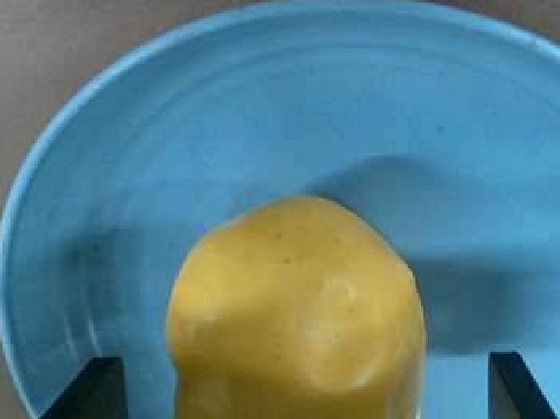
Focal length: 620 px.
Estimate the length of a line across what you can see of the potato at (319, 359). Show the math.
Real size ≈ 5.7 cm
Edges: (173, 359), (425, 359)
Size in pixels = 425 - 173 = 252 px
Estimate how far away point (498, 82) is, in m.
0.142
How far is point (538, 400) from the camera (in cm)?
12.4
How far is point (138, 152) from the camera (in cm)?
15.9
